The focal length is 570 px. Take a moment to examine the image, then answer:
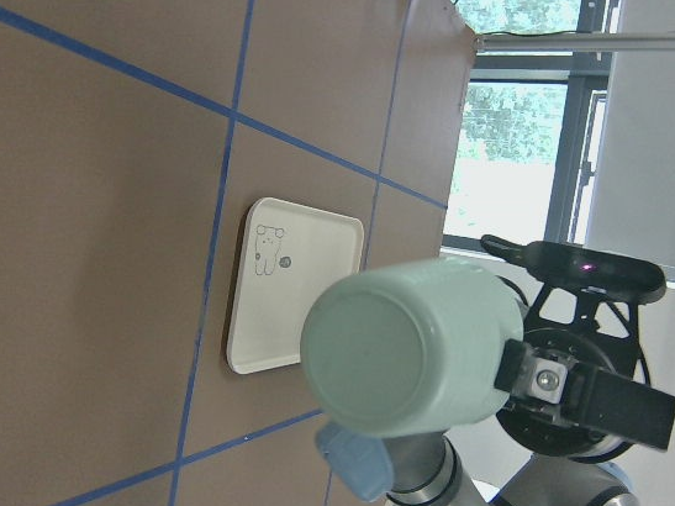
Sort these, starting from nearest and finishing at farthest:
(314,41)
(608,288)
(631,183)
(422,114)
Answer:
(608,288) → (314,41) → (422,114) → (631,183)

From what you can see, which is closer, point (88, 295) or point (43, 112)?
point (43, 112)

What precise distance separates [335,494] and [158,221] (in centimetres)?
68.8

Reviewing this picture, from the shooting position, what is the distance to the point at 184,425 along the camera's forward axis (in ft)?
2.151

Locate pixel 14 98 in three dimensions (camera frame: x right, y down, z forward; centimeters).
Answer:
(-24.0, -11.5, 43.1)

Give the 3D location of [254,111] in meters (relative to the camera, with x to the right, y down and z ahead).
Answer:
(-0.096, -0.165, 0.674)

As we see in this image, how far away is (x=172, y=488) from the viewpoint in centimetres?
65.4

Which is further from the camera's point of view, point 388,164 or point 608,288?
point 388,164

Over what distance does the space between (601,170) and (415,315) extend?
6.701 feet

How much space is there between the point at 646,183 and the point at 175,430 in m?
1.882

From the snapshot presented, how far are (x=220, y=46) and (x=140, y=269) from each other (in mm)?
248

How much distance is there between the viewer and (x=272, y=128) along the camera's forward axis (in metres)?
0.707

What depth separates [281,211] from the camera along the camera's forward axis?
751 millimetres

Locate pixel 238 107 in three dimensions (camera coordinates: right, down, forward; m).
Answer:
(-0.111, -0.163, 0.649)

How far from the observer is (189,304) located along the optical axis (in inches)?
24.85

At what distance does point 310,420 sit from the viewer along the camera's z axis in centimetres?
91.1

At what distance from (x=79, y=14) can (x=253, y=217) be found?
294 mm

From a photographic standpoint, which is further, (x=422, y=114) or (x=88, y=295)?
(x=422, y=114)

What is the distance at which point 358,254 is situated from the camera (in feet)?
3.162

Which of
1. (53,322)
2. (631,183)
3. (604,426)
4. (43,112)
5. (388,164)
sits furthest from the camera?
(631,183)

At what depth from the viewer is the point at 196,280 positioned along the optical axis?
63.5 cm

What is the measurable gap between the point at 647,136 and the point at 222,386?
6.076 feet

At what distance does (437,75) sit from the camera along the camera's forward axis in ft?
3.753
